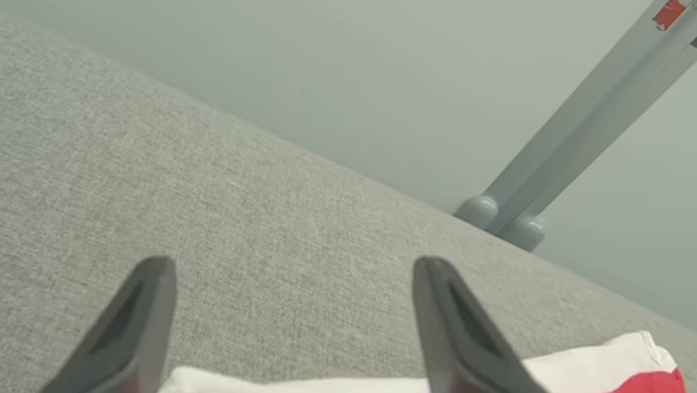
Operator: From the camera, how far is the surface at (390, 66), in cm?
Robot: 60.2
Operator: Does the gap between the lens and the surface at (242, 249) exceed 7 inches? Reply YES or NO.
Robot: YES
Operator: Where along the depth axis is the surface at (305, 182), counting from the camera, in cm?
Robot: 30.8
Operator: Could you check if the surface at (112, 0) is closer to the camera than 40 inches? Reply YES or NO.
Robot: YES
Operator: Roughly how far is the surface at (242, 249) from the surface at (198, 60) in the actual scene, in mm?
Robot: 407
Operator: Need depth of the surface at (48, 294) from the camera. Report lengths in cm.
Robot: 17.8
